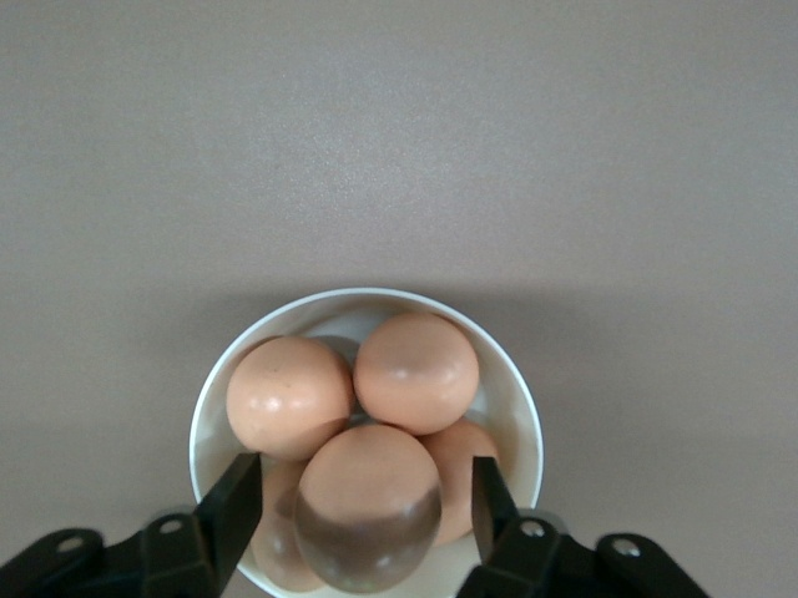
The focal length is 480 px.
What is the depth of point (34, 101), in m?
0.189
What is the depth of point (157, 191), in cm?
19.4
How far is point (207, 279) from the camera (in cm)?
19.9
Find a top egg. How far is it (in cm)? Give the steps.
Location: (368, 500)
Endpoints: (296, 509), (440, 509)
Size in the image = 440 - 296 = 144 px
True size ≈ 4.3 cm
Depth = focal length · true size / size in the image = 480 · 4.3 / 144 = 14.3 cm
